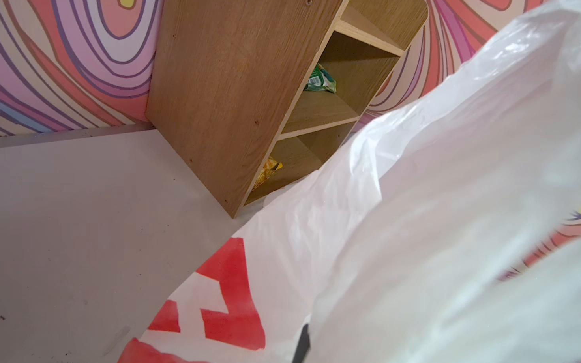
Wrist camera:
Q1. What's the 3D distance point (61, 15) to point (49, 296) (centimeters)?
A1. About 31.9 centimeters, straight-line.

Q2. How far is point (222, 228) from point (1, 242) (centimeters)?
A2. The distance is about 23.9 centimeters.

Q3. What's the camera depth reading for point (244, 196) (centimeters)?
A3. 43.9 centimeters or so.

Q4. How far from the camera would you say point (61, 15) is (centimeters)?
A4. Estimated at 37.2 centimeters.

